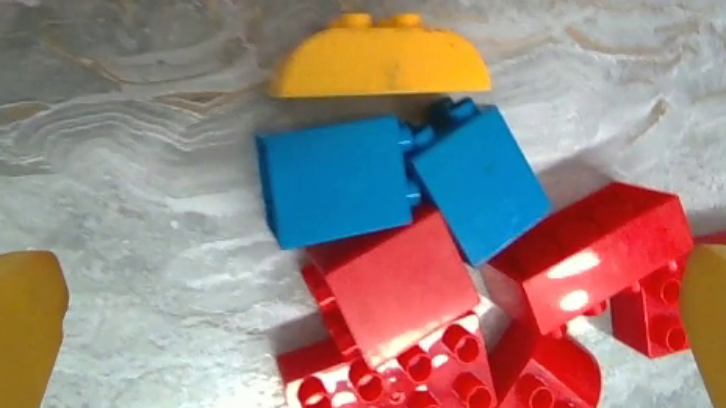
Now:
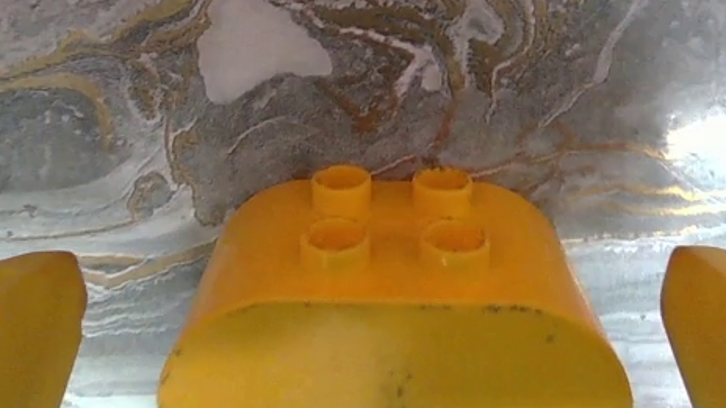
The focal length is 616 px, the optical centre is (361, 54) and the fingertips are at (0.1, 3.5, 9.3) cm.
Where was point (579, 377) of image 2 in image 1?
[466, 65]
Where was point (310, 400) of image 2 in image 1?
[354, 85]
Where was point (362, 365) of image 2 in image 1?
[378, 65]
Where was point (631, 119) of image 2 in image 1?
[465, 3]
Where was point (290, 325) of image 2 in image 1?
[345, 46]
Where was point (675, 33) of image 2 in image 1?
out of view
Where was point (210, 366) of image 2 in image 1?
[308, 68]
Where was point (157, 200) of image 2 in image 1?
[236, 54]
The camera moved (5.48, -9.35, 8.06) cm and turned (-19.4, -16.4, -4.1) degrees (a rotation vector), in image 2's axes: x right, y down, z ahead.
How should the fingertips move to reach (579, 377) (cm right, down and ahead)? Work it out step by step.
In image 1: (466, 65)
Lens distortion: small
Without the rotation = (466, 65) rotated by (19.4, 16.4, 4.1) degrees = (683, -146)
Parallax in y = -146 - 377 = -523 px
Pixels from centre = -146 - 54 = -200 px
Depth = (focal length * move down - pixels from centre * move ahead) / parallax = (616 * (-9.35) - (-200) * 8.06) / (-523) = (-5759.6 - (-1612)) / (-523) = -4147.6 / (-523) = 7.9 cm
Right of the camera = (x - centre x) * depth / focal length = (579 - 361) * 7.9 / 616 = 2.8 cm
Down from the camera = (y - centre y) * depth / focal length = (377 - 54) * 7.9 / 616 = 4.1 cm
From the fingertips = (right, down, depth) - fingertips = (2.8, 4.1, 7.9) - (0.1, 3.5, 9.3) = (2.7, 0.6, -1.4) cm
Between the fingers? maybe
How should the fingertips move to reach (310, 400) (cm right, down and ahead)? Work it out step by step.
In image 1: (354, 85)
Lens distortion: small
Without the rotation = (354, 85) rotated by (19.4, 16.4, 4.1) degrees = (546, -127)
Parallax in y = -127 - 400 = -527 px
Pixels from centre = -127 - 54 = -181 px
Depth = (focal length * move down - pixels from centre * move ahead) / parallax = (616 * (-9.35) - (-181) * 8.06) / (-527) = (-5759.6 - (-1458.86)) / (-527) = -4300.74 / (-527) = 8.2 cm
Right of the camera = (x - centre x) * depth / focal length = (310 - 361) * 8.2 / 616 = -0.7 cm
Down from the camera = (y - centre y) * depth / focal length = (400 - 54) * 8.2 / 616 = 4.6 cm
From the fingertips = (right, down, depth) - fingertips = (-0.7, 4.6, 8.2) - (0.1, 3.5, 9.3) = (-0.8, 1.1, -1.1) cm
Between the fingers? yes
